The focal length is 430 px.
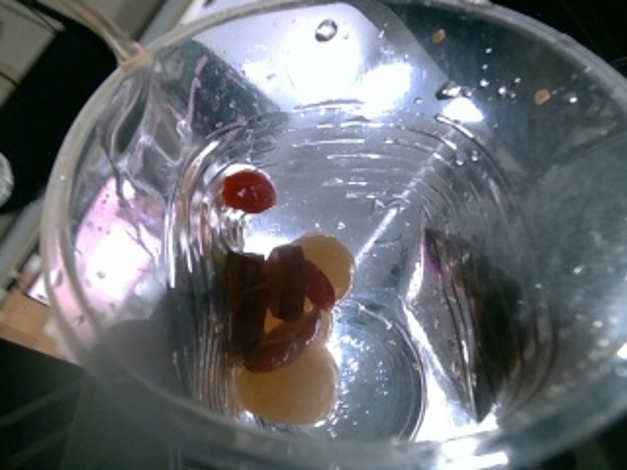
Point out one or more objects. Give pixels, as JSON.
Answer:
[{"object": "single red bean", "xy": [249, 190]}, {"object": "cup", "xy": [502, 128]}]

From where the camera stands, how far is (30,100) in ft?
2.50

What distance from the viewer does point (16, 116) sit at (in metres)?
0.76

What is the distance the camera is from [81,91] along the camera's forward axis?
789mm

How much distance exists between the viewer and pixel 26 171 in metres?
0.75

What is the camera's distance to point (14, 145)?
75.1 centimetres

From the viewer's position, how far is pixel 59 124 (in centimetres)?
77.4
